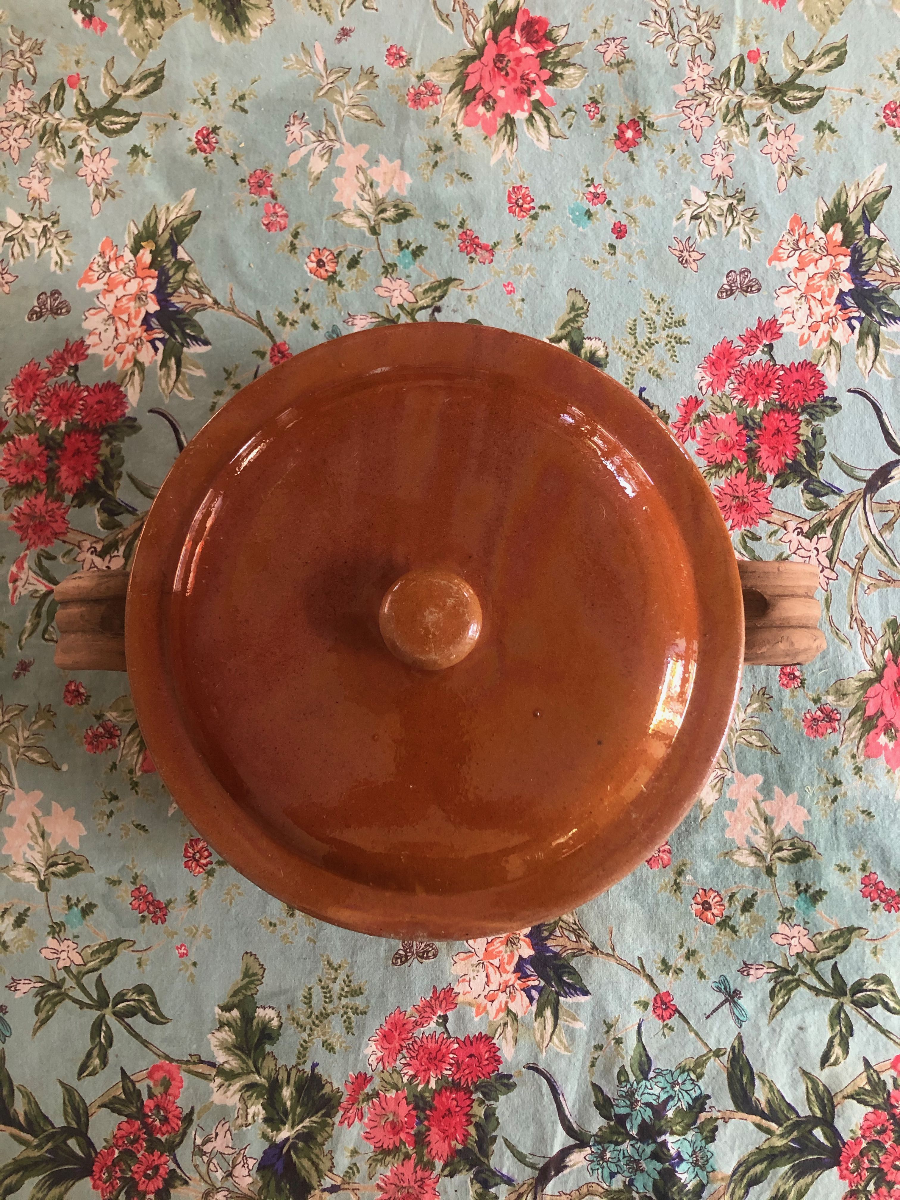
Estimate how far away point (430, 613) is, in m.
0.332
